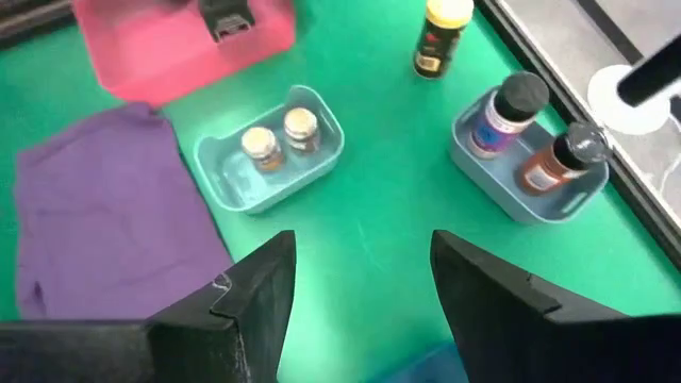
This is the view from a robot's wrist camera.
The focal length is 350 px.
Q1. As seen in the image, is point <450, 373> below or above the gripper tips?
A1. below

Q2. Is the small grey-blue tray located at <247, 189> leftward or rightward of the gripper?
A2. left

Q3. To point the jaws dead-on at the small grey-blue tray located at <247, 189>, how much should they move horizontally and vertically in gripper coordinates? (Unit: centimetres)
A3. left by 12.4 cm, then down by 9.4 cm

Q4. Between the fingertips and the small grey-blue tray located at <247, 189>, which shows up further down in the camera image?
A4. the fingertips

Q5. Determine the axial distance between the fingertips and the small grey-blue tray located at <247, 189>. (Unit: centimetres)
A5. 30.2 cm

